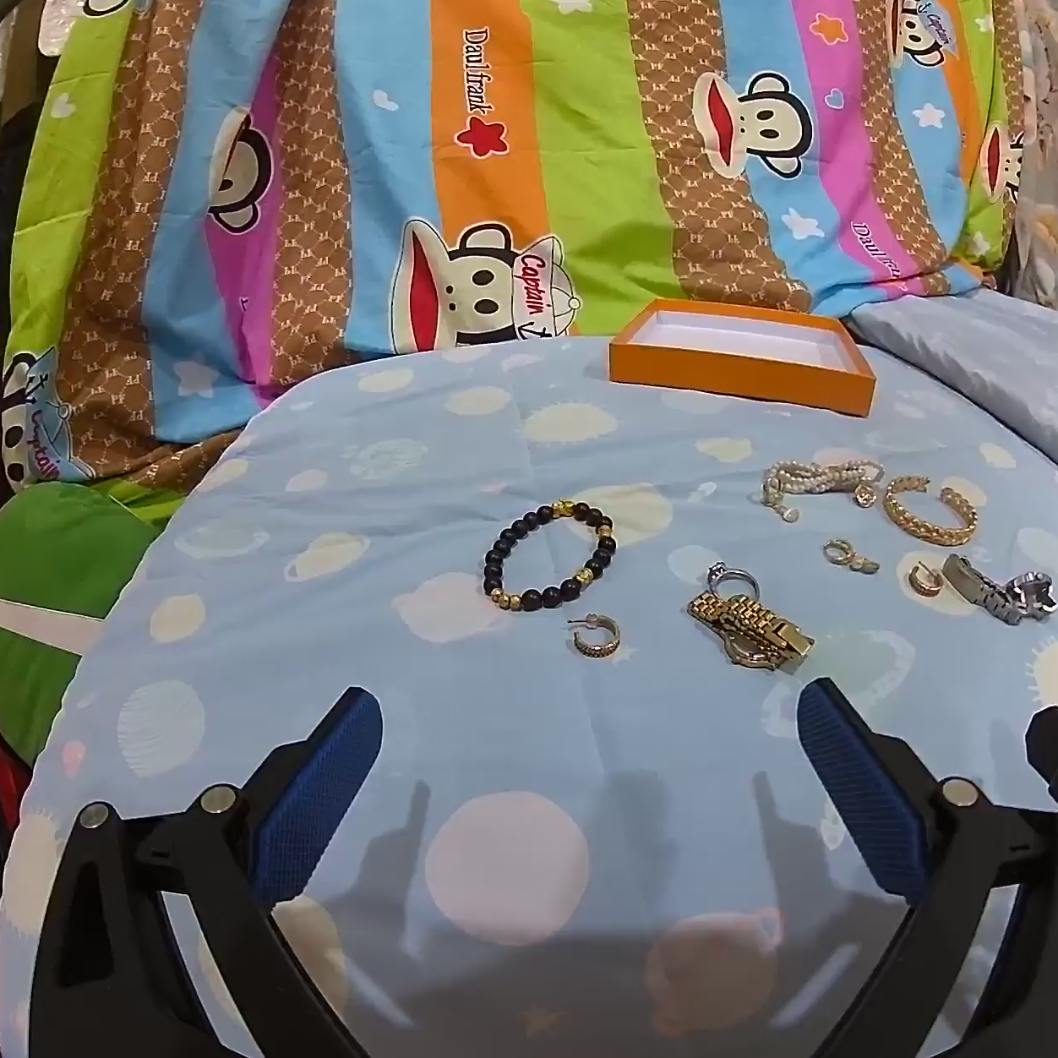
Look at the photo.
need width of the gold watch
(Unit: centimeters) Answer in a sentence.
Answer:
That'd be about 2.3 cm.
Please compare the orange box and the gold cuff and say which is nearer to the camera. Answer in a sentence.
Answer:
The gold cuff is nearer the lens.
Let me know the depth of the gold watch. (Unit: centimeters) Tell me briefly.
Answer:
Estimated at 18.1 cm.
